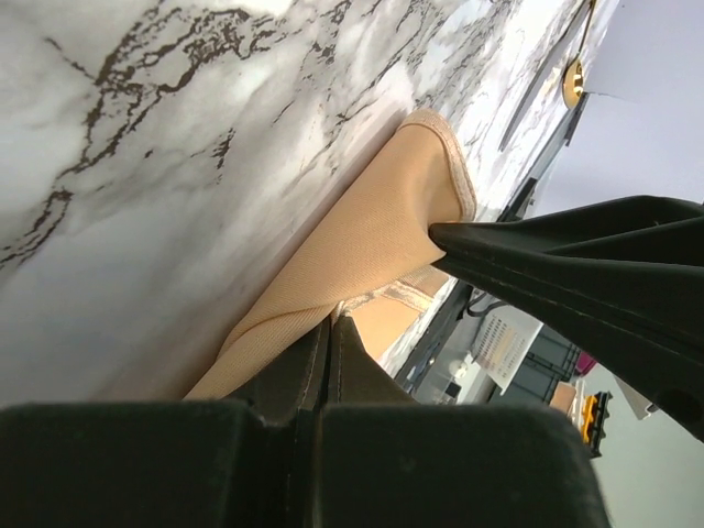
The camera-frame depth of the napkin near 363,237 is 12.3 cm.
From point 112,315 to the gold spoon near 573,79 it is 46.0 cm.
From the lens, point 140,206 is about 7.2 cm away.
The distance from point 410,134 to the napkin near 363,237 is 3.9 cm.
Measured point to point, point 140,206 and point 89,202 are 0.9 cm apart.
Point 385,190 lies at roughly 12.8 cm from the camera.
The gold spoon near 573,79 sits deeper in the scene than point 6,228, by 35.4 cm.
